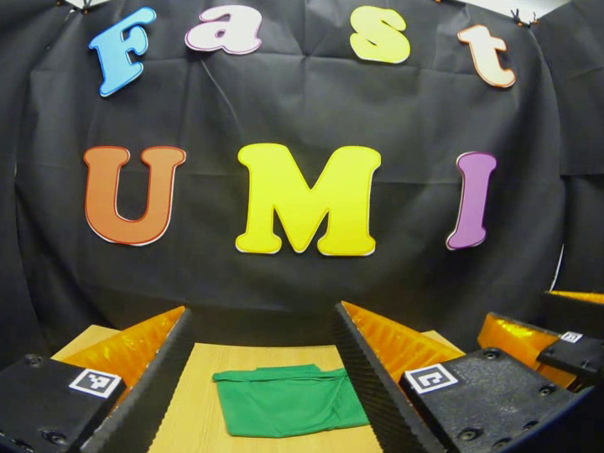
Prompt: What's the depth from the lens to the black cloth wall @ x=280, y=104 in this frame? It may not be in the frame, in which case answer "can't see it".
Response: approx. 20.2 in

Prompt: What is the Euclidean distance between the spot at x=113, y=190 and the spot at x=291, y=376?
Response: approx. 26.0 in

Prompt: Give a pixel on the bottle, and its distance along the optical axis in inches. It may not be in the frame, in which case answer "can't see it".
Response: can't see it

